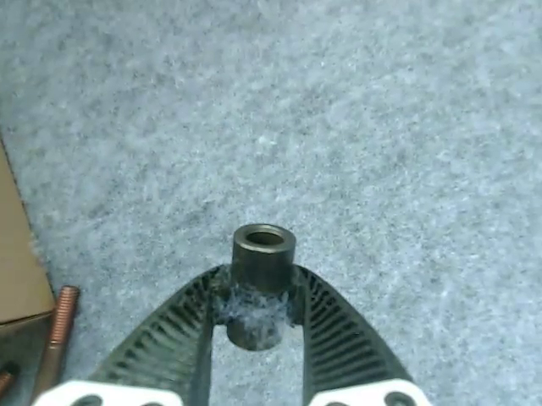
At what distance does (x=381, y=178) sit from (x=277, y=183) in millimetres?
49

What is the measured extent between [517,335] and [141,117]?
203 millimetres

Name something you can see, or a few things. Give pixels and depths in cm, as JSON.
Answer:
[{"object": "dark metal sleeve", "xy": [263, 255], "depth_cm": 10.3}]

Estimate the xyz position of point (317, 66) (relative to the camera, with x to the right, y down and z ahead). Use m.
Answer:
(0.018, -0.067, 0.186)

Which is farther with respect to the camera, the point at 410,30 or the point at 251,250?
the point at 410,30

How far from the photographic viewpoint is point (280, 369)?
0.576ft

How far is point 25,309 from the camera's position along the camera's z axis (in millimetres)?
180

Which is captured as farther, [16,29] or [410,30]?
[16,29]

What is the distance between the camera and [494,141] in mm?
168

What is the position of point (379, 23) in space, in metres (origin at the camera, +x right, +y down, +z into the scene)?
(0.047, -0.086, 0.183)

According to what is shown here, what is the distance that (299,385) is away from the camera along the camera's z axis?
6.82 inches

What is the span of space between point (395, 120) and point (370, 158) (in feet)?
0.07

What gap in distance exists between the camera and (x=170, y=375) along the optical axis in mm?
80

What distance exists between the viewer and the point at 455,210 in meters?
0.17

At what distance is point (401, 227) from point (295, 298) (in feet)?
0.26

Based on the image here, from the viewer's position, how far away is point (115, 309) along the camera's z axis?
19.4 centimetres

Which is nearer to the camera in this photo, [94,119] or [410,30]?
[410,30]

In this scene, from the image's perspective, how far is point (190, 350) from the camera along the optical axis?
0.09 metres
